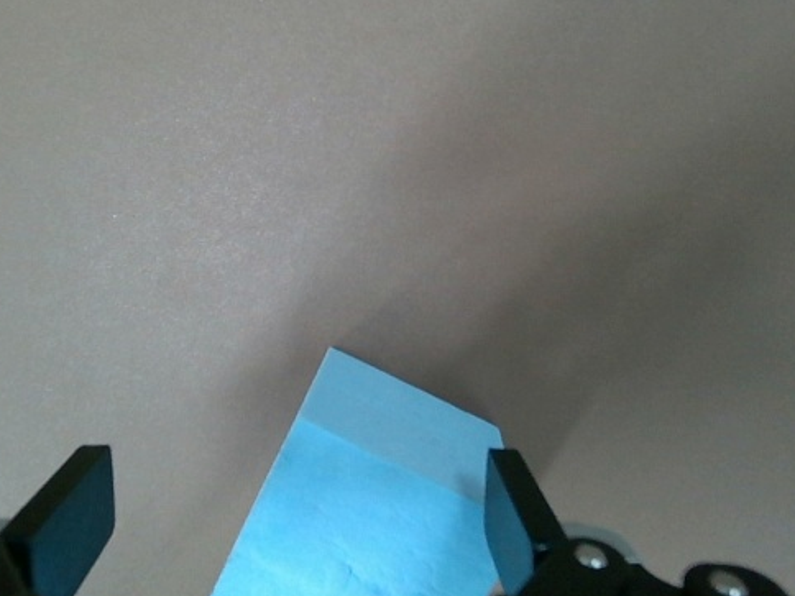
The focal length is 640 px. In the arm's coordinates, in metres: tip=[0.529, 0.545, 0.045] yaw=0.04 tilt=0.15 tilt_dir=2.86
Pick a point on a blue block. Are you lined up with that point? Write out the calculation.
Blue block: at (367, 516)
Going straight down, the gripper lands at: (305, 460)
Error right in the image ~ 0.018 m
Error up in the image ~ -0.008 m
Image right, in the arm's axes = (cos(yaw), sin(yaw)) = (cos(0.04), sin(0.04)) = (0.999, 0.040)
Image up, in the arm's axes = (-sin(yaw), cos(yaw)) = (-0.040, 0.999)
Move = error right * image right + error up * image up = 0.018 * (0.999, 0.040) + (-0.008) * (-0.040, 0.999) = (0.018, -0.007) m
Target = tip + move = (0.529, 0.545) + (0.018, -0.007) = (0.547, 0.538) m
Distance to move = sqrt(0.018**2 + (-0.007)**2) = 0.019 m
Lined up (within 0.02 m)? 0.019 < 0.02, so yes
